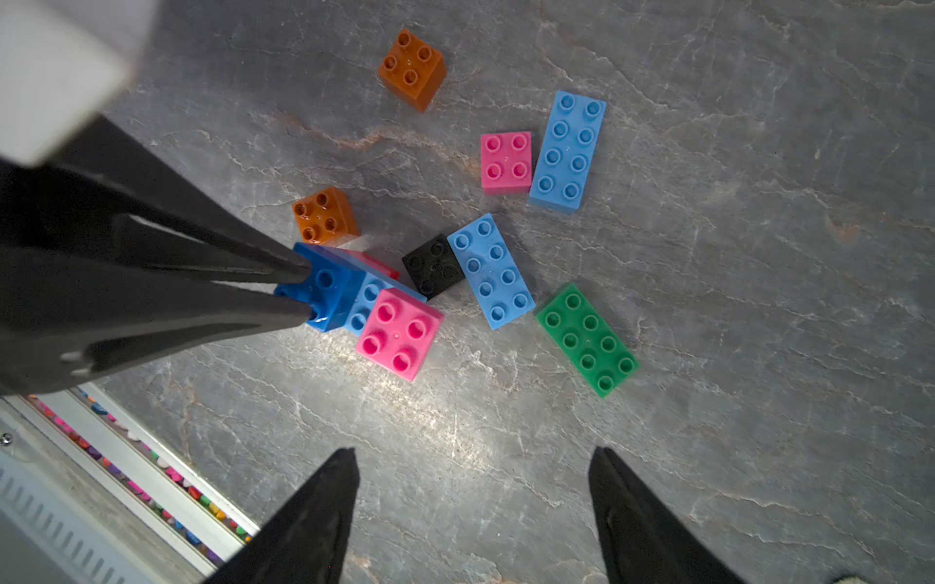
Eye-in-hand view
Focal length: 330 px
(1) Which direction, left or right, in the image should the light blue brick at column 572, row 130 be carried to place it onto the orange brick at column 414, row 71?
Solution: left
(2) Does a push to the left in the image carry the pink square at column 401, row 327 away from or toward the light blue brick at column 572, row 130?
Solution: away from
